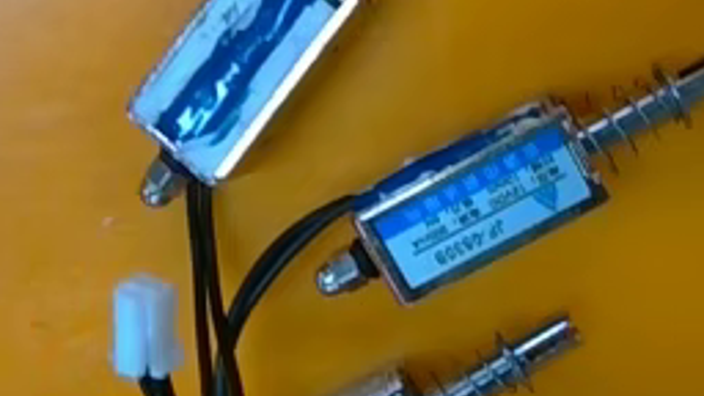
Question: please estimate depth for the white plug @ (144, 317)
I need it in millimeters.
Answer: 152

